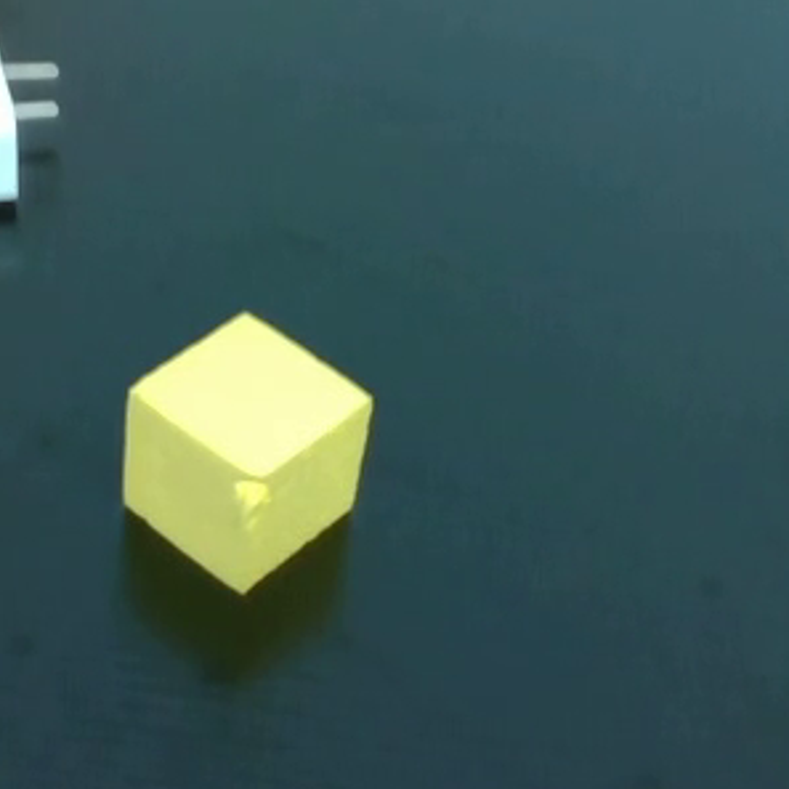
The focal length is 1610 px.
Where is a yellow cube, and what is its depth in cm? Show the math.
Position in the image: (243, 450)
Edges: (171, 543), (313, 354)
Span in the image = √((313 − 171)² + (543 − 354)²) = 236 px
Physical span ≈ 5.2 cm
Depth = focal length × physical span ÷ span in the image = 1610 × 5.2 ÷ 236 = 35.5 cm
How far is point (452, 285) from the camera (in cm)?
43.8
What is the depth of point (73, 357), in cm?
39.7
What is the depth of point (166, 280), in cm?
42.4
